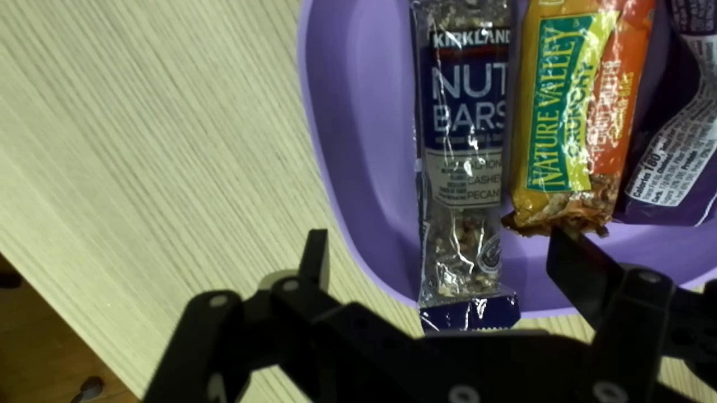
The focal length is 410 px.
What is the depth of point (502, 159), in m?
0.176
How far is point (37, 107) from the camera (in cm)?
20.3
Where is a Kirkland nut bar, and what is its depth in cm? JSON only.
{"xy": [462, 129], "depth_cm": 15.9}
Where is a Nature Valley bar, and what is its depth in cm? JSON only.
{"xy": [566, 111], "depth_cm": 15.2}
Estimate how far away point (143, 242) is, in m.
0.232
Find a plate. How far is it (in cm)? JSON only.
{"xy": [369, 145], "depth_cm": 19.5}
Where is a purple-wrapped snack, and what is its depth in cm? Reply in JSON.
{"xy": [672, 167], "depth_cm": 15.6}
